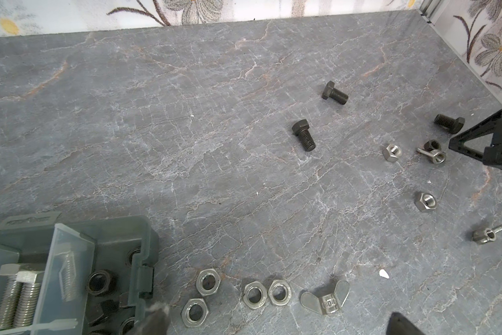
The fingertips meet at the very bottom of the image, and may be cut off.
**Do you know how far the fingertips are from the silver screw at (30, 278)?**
22.4 cm

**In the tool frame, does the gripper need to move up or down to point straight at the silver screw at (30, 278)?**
down

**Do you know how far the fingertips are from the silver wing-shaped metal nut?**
16.0 cm

